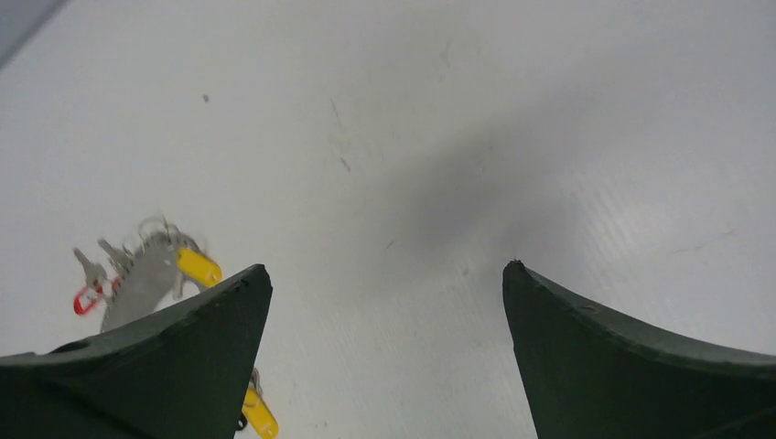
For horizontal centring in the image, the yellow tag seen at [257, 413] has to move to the right.
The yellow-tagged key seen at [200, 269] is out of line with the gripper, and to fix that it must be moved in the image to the right.
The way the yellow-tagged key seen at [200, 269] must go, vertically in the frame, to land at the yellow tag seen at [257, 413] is down.
